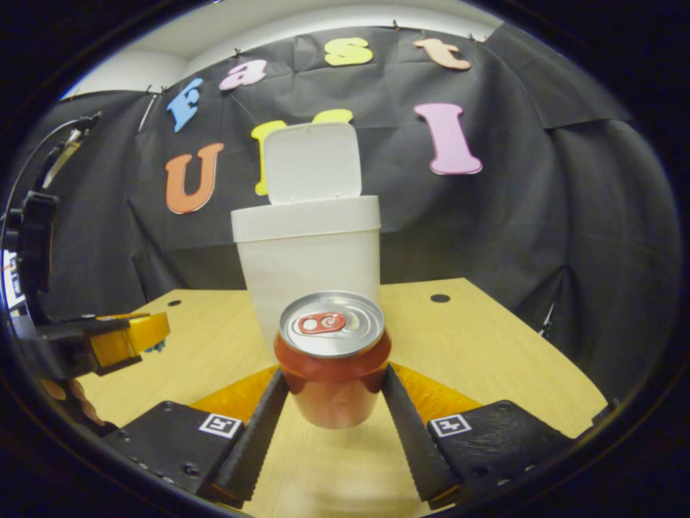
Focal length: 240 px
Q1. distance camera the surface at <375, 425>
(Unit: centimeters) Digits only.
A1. 20.8

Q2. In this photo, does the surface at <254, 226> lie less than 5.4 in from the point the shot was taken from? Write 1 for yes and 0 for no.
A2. 0

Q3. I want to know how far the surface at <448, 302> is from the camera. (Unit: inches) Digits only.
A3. 20.9

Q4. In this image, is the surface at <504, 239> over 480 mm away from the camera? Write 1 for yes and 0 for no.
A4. 1

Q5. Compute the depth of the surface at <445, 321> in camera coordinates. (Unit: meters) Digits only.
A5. 0.441

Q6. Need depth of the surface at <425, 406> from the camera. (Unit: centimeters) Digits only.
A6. 8.2

